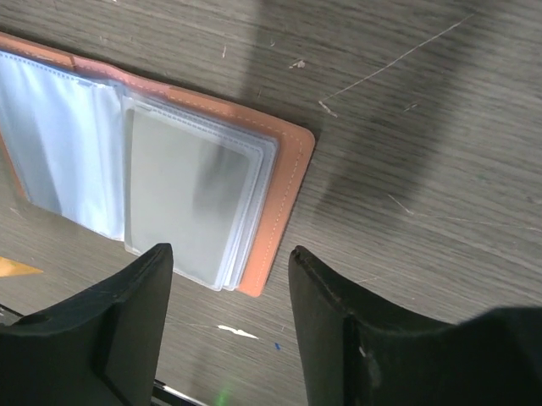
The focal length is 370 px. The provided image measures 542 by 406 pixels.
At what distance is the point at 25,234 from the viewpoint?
0.24m

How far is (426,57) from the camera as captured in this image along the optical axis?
11.0cm

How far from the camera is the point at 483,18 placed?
101mm

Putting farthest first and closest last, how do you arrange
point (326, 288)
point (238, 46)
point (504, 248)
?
point (504, 248), point (238, 46), point (326, 288)

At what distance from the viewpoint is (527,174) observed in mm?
124

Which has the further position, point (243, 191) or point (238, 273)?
point (238, 273)

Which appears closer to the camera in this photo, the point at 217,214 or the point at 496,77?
the point at 496,77

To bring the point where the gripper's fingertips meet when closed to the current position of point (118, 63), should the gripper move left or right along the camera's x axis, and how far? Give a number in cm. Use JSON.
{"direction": "left", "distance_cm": 4.2}

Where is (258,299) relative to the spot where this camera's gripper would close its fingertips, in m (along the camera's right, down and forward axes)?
(0.010, 0.036, 0.062)

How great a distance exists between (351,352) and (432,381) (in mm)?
22

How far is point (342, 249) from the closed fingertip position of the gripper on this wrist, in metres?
0.05

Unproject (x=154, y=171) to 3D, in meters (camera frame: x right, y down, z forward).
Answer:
(-0.050, -0.014, 0.154)

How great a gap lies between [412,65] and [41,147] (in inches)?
6.44

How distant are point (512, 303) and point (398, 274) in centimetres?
4.5

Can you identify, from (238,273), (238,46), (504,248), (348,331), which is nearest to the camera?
(348,331)

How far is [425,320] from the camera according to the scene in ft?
0.25

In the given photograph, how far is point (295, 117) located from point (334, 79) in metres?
0.02

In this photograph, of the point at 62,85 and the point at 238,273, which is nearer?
the point at 62,85

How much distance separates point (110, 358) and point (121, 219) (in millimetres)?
124

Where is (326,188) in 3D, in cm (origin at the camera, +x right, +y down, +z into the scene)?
(2.2, -0.6, 14.9)

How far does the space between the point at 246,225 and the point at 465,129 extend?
0.286 feet

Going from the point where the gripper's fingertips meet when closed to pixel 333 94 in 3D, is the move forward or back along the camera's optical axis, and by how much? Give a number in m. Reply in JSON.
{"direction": "back", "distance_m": 0.024}

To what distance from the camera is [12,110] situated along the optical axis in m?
0.16

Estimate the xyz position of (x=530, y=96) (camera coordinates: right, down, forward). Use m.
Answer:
(0.073, -0.030, 0.110)

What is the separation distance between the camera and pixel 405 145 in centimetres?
12.9

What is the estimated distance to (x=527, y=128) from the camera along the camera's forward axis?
0.12 meters

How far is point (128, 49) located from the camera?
13.4 centimetres
